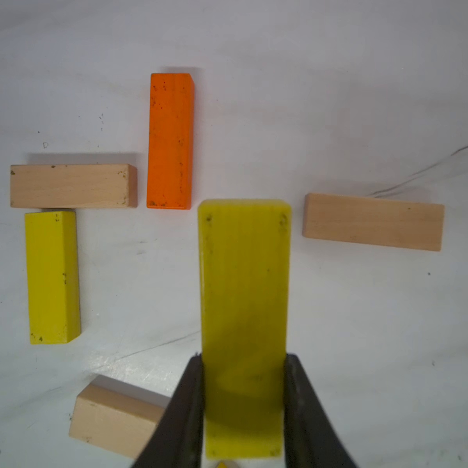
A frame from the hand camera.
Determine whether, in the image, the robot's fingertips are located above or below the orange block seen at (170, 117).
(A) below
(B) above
(A)

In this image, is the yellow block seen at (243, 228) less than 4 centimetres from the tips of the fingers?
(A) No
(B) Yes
(A)

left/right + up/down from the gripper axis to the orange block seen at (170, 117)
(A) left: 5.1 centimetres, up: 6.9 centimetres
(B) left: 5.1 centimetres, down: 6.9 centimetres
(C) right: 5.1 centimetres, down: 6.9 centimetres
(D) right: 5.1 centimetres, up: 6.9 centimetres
(A)

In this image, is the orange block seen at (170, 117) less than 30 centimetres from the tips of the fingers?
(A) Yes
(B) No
(A)

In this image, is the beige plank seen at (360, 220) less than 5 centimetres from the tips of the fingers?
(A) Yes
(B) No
(B)

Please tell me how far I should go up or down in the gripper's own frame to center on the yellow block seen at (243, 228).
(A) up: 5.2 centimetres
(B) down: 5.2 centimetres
(A)

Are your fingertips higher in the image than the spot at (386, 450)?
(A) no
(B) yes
(B)

